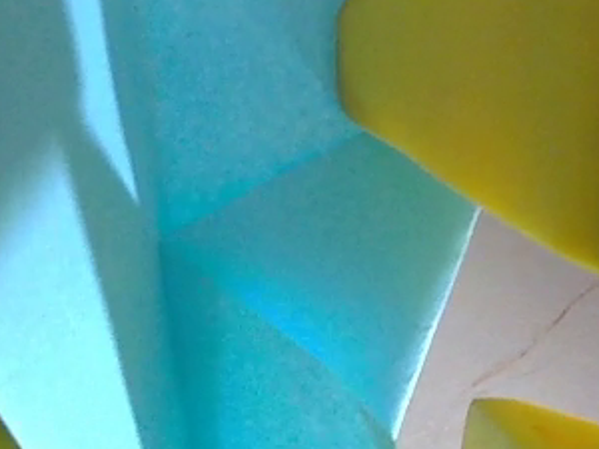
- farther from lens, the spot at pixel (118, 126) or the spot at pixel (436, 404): The spot at pixel (436, 404).
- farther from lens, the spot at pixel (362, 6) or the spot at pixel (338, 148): The spot at pixel (338, 148).
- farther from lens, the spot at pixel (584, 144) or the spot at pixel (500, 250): The spot at pixel (500, 250).
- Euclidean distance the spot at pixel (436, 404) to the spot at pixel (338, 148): 6.3 cm.
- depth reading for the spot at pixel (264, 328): 11.3 cm.
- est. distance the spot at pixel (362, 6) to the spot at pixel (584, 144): 3.3 cm.
